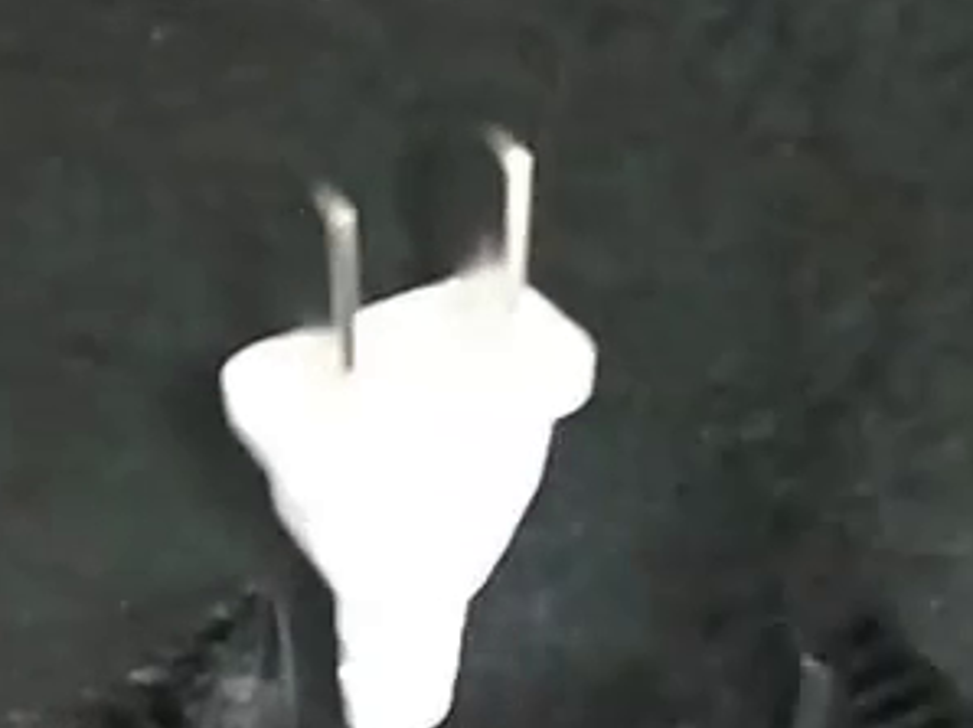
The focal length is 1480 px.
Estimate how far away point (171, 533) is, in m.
0.12
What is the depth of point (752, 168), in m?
0.10
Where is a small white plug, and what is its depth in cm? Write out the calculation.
Position in the image: (396, 422)
Edges: (271, 496), (587, 391)
Span in pixels = √((587 - 271)² + (496 - 391)²) = 333 px
Physical span ≈ 2.5 cm
Distance from the camera = focal length · physical span / span in pixels = 1480 · 2.5 / 333 = 11.1 cm
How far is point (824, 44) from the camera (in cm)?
9.8
